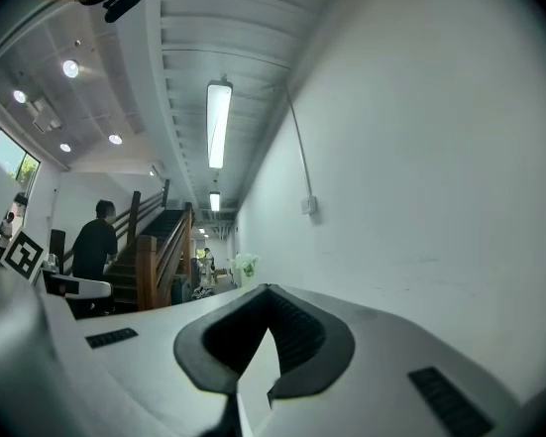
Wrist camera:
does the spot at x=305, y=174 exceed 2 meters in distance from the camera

no

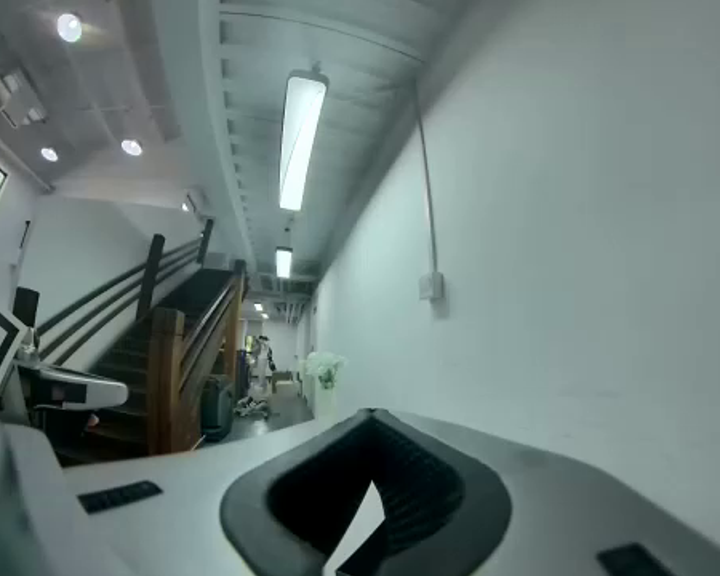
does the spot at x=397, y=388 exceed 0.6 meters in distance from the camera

yes

